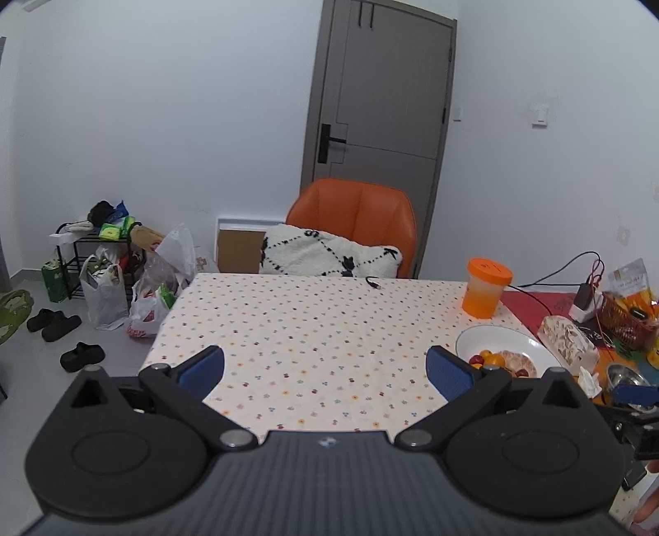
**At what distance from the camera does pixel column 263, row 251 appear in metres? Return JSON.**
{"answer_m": 1.05}

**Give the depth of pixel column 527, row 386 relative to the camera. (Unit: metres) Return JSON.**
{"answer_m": 0.08}

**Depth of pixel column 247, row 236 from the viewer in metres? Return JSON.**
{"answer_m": 1.74}

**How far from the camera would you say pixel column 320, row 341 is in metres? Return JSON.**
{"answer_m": 0.48}

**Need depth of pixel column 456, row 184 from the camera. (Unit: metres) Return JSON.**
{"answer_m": 1.66}

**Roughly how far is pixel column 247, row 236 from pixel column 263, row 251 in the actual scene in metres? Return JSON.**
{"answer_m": 0.75}

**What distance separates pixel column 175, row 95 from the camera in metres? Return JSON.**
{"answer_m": 1.41}

